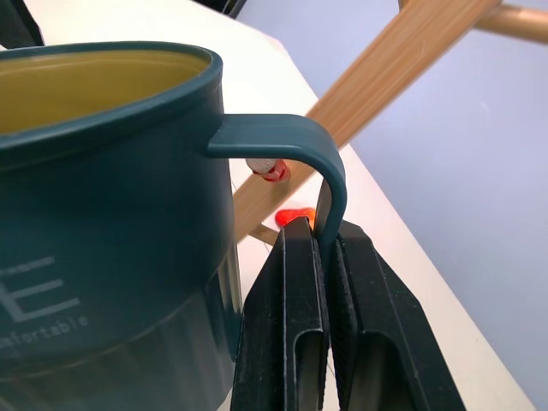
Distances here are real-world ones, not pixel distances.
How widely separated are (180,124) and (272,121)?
2.3cm

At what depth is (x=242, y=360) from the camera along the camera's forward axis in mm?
57

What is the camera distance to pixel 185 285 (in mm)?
78

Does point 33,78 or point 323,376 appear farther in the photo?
point 33,78

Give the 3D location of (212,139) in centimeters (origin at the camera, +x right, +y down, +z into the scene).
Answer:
(-1.2, -1.4, 7.3)

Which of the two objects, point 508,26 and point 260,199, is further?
point 260,199

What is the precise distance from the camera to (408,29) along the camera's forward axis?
128 mm

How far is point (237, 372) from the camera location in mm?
56

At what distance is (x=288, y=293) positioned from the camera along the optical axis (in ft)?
0.210

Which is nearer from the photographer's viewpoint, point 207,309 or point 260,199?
point 207,309

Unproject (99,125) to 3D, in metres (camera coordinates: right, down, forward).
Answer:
(-0.026, -0.012, 0.052)

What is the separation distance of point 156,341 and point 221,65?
0.067 metres

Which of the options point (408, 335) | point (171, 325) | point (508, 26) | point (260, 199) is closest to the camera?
point (408, 335)

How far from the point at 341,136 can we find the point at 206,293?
9.6 centimetres

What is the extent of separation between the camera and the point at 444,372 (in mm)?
56

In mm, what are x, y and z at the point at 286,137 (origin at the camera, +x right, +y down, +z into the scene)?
(4, -14, 71)

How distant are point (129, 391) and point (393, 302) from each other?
69mm

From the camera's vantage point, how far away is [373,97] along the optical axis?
0.138m

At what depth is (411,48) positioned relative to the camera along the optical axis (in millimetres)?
129

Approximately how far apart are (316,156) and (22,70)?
99 mm

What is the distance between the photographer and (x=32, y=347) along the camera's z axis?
0.067 m

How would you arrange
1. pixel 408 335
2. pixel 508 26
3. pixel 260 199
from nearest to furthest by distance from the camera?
1. pixel 408 335
2. pixel 508 26
3. pixel 260 199

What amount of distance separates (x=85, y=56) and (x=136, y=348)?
0.290ft
